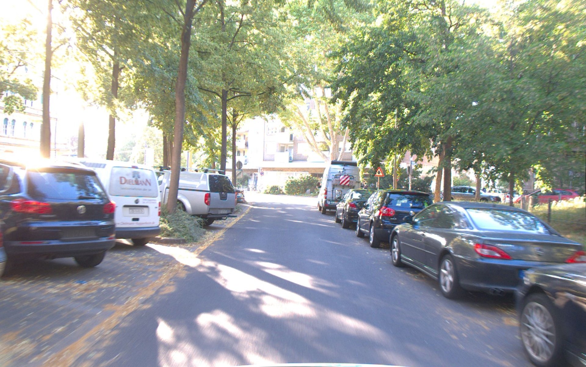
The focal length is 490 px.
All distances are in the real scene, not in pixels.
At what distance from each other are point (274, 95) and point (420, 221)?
18.0 metres

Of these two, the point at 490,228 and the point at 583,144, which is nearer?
the point at 490,228

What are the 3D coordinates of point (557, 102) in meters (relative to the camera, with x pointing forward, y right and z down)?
(13.04, 6.87, -1.97)

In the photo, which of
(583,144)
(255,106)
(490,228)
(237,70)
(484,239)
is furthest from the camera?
(255,106)

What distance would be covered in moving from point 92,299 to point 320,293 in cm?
300

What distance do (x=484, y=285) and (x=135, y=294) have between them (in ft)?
15.1

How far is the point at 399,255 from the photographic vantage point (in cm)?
970

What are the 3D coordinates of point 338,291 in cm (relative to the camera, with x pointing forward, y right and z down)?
(693, 57, 148)

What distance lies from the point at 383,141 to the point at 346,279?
44.6ft

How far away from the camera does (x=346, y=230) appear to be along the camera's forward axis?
16865mm

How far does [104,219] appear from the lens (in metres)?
7.69

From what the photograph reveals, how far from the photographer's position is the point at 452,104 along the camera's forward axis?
12.7 metres

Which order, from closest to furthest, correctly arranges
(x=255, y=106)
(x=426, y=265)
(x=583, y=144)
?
(x=426, y=265) < (x=583, y=144) < (x=255, y=106)

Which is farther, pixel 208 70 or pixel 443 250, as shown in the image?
pixel 208 70

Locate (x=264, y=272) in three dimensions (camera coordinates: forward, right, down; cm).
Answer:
(844, -57, 150)

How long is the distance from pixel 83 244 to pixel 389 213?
729 cm

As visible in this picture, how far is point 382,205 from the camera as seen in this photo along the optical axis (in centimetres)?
1223

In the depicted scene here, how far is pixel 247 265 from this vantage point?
29.8 feet

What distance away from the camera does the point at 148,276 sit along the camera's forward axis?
308 inches

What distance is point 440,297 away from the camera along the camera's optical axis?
692 cm

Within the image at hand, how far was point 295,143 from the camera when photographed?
70.7 metres

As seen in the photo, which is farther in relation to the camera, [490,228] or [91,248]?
[91,248]

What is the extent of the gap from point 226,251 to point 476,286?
6028 millimetres
